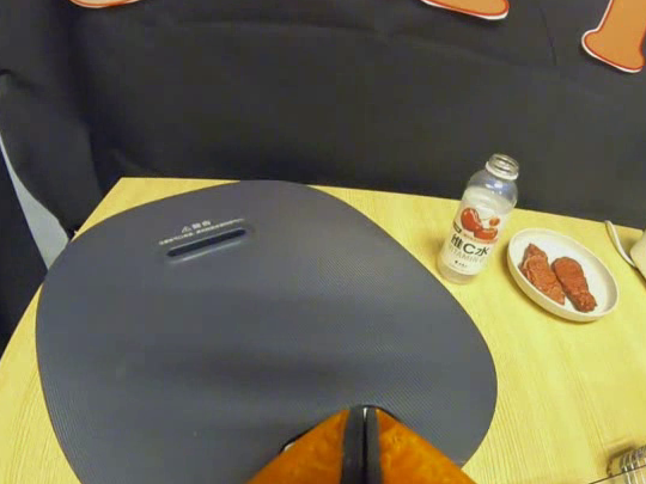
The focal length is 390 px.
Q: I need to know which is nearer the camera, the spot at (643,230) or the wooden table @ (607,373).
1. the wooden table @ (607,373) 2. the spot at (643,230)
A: 1
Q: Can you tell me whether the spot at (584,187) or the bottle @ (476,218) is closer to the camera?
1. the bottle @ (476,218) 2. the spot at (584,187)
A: 1
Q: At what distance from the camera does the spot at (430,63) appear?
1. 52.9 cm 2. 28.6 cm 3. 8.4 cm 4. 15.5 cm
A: 1
